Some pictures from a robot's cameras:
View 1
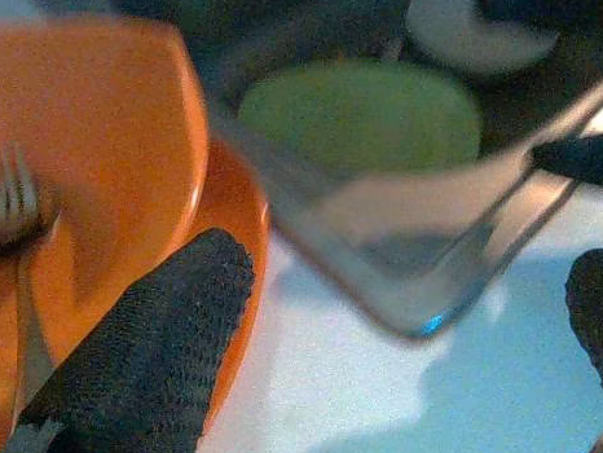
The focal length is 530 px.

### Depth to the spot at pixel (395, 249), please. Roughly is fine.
Roughly 220 millimeters.

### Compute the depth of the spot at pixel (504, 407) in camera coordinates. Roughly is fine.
Roughly 190 millimeters.

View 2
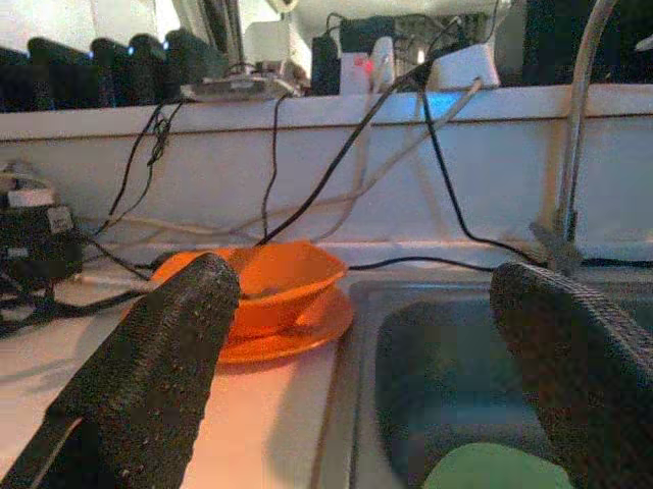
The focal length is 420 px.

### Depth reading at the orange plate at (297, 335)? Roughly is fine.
Roughly 389 millimeters.

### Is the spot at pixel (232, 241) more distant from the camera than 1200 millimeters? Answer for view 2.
No.

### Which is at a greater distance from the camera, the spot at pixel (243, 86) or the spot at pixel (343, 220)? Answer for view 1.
The spot at pixel (243, 86).

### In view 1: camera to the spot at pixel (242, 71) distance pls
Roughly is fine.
Roughly 495 millimeters.

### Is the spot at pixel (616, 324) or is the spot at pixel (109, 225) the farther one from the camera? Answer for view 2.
The spot at pixel (109, 225).

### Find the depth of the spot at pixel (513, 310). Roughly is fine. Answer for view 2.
Roughly 90 millimeters.

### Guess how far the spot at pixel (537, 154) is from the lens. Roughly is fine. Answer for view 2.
Roughly 515 millimeters.

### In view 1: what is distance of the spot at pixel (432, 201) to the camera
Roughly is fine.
Roughly 233 millimeters.

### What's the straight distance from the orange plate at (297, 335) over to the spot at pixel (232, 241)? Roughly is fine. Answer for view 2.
Roughly 248 millimeters.

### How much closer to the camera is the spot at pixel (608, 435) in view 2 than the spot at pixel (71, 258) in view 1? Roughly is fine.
149 millimeters.

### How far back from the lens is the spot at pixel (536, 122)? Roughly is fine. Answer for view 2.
Roughly 506 millimeters.

